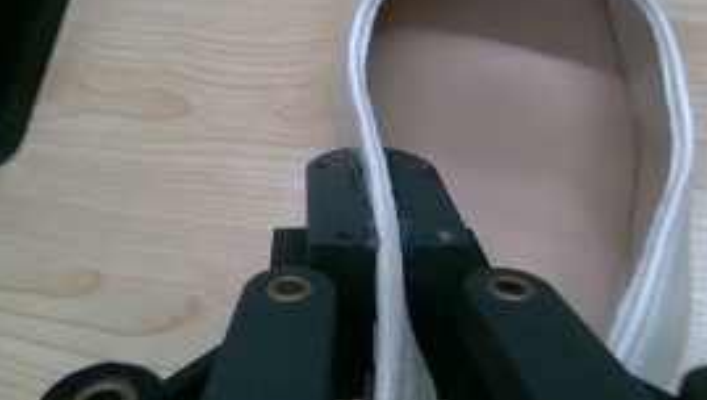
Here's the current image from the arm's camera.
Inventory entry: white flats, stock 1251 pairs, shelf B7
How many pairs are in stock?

1251 pairs

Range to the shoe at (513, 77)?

16.1 cm

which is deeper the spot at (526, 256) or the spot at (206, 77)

the spot at (206, 77)

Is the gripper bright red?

No, the gripper is black.

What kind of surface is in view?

It is a light surface with a wood-grain pattern.

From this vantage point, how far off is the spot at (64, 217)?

17.6 cm

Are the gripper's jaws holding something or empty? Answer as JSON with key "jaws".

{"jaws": "holding something"}

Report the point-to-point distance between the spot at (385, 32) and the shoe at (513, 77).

4.0 cm

